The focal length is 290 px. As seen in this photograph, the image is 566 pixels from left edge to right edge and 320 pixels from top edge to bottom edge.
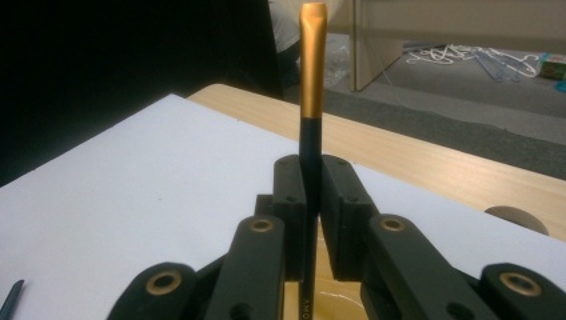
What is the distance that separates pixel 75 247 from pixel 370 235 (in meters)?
0.34

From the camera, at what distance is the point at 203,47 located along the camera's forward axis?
1302mm

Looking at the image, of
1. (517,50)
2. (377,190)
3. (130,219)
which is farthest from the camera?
(517,50)

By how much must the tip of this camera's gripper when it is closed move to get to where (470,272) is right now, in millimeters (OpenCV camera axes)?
(134, 79, 107)

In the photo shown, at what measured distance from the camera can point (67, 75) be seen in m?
0.89

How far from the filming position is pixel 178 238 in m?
0.29

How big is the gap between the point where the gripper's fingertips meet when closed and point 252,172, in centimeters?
24.0

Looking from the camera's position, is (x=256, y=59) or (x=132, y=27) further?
(x=256, y=59)

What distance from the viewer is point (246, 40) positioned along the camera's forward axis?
1.30 metres

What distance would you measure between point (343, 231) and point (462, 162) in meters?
0.32

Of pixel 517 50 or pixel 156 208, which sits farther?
pixel 517 50

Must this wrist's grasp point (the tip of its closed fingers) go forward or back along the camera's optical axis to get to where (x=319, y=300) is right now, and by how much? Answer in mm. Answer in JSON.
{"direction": "forward", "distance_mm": 104}

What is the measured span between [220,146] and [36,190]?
0.26m

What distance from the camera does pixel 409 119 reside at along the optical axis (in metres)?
1.51

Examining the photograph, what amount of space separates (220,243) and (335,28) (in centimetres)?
160.4

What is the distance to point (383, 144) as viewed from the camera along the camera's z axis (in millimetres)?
377

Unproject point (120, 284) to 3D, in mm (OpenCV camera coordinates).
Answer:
(-147, 113, 262)

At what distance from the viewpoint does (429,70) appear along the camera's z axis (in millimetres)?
1859

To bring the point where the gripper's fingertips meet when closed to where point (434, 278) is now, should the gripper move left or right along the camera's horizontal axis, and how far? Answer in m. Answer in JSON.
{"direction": "right", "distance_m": 0.018}

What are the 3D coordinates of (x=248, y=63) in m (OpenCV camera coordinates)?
(-0.159, -0.458, 1.370)

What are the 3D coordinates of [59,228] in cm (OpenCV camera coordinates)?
(-25.4, 7.8, 32.8)

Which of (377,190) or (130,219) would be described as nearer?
(377,190)

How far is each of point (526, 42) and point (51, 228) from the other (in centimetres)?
163.6

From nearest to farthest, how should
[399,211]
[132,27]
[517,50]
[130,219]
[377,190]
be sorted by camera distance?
[399,211], [377,190], [130,219], [132,27], [517,50]

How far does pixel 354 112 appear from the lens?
1.63 meters

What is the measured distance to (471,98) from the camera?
1.56 meters
